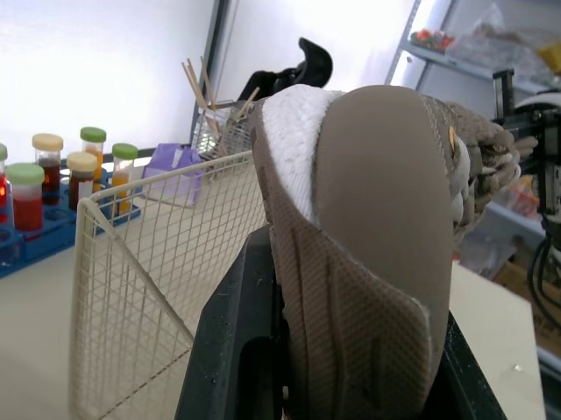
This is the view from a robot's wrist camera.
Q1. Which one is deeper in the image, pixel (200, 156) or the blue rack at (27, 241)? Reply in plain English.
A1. Comparing pixel (200, 156) and the blue rack at (27, 241), the more distant object is pixel (200, 156).

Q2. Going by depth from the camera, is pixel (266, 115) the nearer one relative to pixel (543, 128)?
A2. Yes.

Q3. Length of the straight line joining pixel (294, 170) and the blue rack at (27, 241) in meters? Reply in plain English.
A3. Pixel (294, 170) and the blue rack at (27, 241) are 0.45 metres apart.

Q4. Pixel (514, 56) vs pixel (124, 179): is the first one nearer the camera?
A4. No.

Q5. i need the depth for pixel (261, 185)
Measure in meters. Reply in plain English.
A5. From the viewpoint of this photo, pixel (261, 185) is 0.06 metres away.

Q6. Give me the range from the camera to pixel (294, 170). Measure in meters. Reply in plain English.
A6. Seen from the camera, pixel (294, 170) lies at a depth of 0.06 metres.

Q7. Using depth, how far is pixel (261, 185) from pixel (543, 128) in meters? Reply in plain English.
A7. Pixel (543, 128) lies at a distance from pixel (261, 185) of about 0.26 metres.

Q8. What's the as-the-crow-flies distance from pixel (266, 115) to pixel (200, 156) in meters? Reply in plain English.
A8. As the crow flies, pixel (266, 115) to pixel (200, 156) is 0.66 metres.

